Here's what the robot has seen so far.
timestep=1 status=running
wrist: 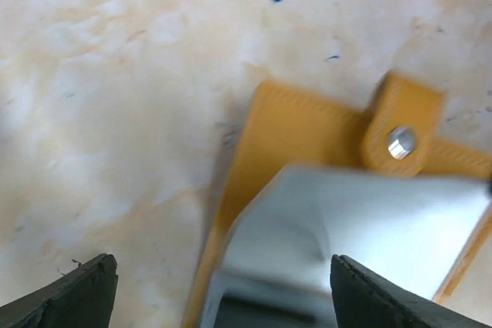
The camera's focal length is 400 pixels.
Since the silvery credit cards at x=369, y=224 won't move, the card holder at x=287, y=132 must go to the right in the image to meet it.
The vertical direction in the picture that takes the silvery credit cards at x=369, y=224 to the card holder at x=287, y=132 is up.
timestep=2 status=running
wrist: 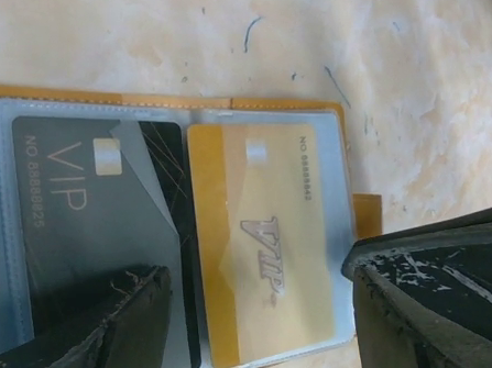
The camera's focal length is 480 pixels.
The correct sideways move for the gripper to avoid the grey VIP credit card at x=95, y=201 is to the right.
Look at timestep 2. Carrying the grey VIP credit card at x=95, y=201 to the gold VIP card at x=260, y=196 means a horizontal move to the right in the frame.
